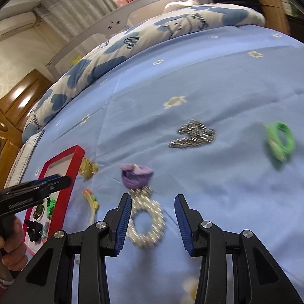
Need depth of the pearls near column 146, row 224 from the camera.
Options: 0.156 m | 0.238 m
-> 0.156 m
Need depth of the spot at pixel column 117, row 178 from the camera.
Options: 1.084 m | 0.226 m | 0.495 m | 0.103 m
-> 0.226 m
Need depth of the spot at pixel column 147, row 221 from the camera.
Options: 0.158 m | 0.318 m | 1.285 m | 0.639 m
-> 0.158 m
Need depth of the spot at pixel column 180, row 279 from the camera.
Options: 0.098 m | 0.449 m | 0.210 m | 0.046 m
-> 0.098 m
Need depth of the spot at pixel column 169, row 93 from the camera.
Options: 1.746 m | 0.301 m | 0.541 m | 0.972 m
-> 0.301 m
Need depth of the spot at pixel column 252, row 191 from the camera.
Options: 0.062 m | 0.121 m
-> 0.121 m
